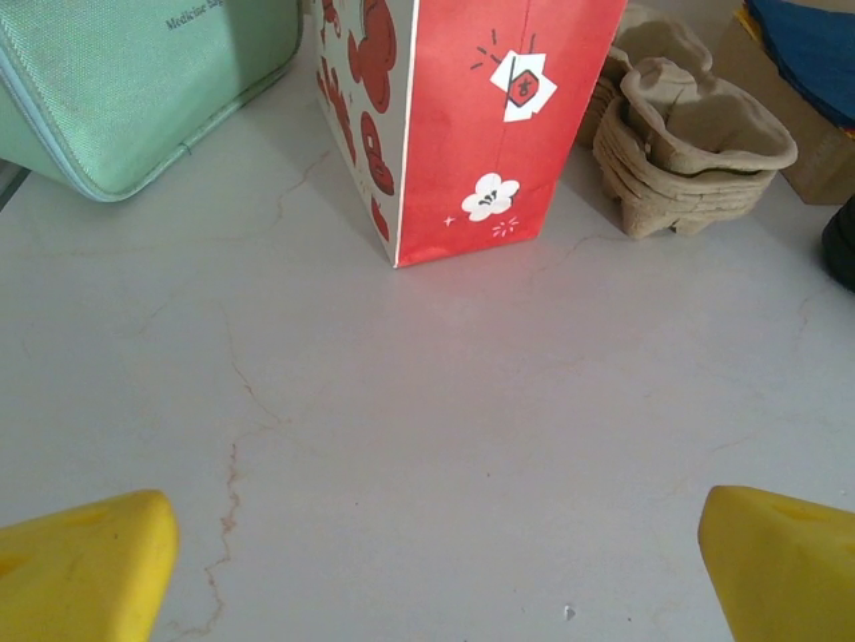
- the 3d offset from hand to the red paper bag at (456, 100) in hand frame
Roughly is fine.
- 0.01 m right, 0.06 m up and 0.21 m forward
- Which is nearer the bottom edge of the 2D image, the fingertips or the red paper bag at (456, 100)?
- the fingertips
